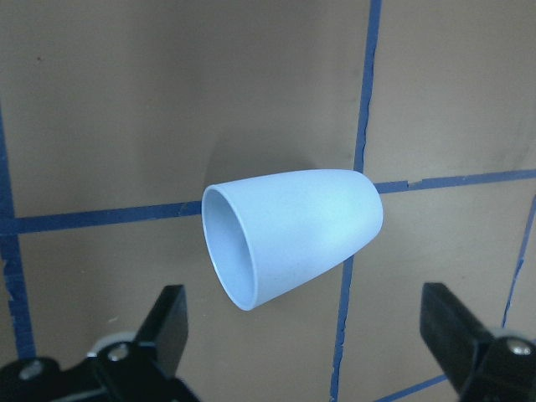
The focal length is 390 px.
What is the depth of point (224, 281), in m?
0.252
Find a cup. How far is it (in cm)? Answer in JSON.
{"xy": [278, 229], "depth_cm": 21.4}
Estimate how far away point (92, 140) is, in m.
0.229
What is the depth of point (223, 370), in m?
0.315
